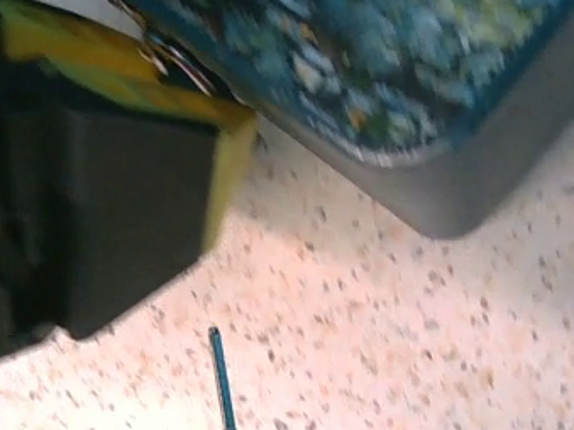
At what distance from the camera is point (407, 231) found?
7.54 inches

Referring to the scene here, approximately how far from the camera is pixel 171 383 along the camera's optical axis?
21.3 cm

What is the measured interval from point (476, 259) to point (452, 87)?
0.079 metres

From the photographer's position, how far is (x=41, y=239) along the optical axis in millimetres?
131

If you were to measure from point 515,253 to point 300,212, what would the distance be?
63 millimetres

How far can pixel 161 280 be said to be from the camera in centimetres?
15.6

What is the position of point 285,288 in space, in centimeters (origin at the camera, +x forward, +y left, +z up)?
(20.3, 0.1, -2.3)

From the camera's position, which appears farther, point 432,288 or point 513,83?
point 432,288

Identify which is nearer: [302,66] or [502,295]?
[302,66]

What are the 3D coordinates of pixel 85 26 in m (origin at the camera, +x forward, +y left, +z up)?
(0.172, 0.052, 0.049)

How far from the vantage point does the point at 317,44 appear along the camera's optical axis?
125mm

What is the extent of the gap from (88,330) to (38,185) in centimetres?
4.1

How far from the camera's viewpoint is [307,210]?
0.670ft

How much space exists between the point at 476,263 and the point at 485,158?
0.188 feet

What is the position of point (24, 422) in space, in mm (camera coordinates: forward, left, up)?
(234, 97, -77)

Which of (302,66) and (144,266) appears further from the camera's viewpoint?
(144,266)

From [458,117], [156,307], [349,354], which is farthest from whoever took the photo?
[156,307]

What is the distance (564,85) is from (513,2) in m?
0.036

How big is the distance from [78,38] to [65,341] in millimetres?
118

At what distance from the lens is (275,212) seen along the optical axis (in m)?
0.208

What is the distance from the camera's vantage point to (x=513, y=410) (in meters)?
0.173

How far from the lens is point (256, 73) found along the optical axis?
12.8 cm

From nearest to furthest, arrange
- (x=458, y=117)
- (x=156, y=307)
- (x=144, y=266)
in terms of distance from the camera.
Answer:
(x=458, y=117), (x=144, y=266), (x=156, y=307)
